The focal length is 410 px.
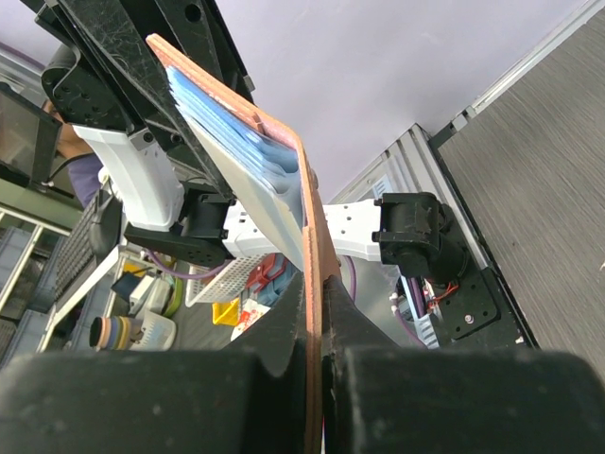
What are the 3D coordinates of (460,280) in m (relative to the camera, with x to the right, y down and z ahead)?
(0.205, 0.069, 0.516)

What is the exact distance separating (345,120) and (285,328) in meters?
0.684

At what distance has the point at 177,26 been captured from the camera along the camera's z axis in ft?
0.659

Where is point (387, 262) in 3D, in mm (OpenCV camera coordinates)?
(103, 43, 488)

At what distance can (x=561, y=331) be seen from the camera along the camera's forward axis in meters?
0.404

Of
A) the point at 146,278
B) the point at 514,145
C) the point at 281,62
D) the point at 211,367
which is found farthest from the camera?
the point at 146,278

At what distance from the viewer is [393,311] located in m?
0.589

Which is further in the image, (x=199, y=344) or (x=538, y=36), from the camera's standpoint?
(x=199, y=344)

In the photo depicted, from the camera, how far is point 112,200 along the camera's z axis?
64.8 cm

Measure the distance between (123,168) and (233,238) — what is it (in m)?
0.147

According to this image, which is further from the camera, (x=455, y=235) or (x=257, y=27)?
(x=257, y=27)

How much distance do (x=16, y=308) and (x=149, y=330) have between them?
1114 mm

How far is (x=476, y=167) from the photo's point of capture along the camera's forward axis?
58.7cm

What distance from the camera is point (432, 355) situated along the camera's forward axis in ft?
0.107

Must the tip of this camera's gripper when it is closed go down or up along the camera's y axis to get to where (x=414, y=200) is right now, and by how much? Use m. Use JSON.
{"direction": "up", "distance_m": 0.050}

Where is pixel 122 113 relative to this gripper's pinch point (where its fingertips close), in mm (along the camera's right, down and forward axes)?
(-146, -110, 180)

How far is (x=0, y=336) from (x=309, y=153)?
3560mm

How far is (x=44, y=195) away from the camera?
405.1 centimetres

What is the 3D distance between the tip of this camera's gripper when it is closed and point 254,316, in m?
0.773

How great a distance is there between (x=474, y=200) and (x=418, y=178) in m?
0.125

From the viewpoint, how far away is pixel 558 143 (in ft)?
1.625

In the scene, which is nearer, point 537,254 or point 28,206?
point 537,254

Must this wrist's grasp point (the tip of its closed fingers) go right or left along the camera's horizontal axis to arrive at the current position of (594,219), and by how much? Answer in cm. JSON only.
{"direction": "right", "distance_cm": 31.1}

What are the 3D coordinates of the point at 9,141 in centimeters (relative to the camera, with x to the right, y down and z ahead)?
(-43.7, -12.8, 63.1)

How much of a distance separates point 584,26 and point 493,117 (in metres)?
0.159

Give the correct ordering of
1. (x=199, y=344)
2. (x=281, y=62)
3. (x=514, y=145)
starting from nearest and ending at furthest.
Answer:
(x=514, y=145) → (x=281, y=62) → (x=199, y=344)

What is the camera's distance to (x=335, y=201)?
85.7 centimetres
